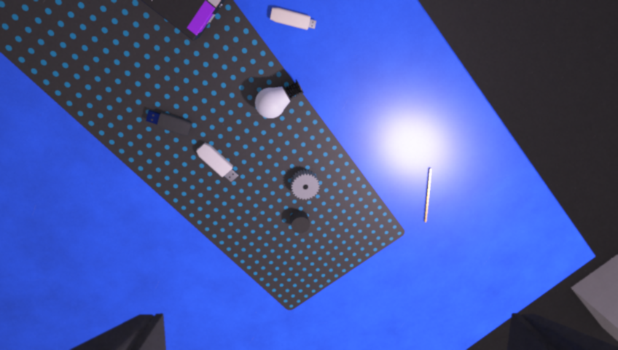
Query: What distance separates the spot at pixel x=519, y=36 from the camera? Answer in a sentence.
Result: The image puts the spot at pixel x=519, y=36 at a depth of 121.3 centimetres.
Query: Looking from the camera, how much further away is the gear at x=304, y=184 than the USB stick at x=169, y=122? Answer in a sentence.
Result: Subtracting the depth of the USB stick at x=169, y=122 from that of the gear at x=304, y=184 gives 6.1 centimetres.
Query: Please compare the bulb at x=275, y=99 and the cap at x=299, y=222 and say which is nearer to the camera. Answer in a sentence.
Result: When the bulb at x=275, y=99 and the cap at x=299, y=222 are compared by distance to the camera, the closer is the bulb.
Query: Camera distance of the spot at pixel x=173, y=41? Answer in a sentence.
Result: The image puts the spot at pixel x=173, y=41 at a depth of 35.8 centimetres.
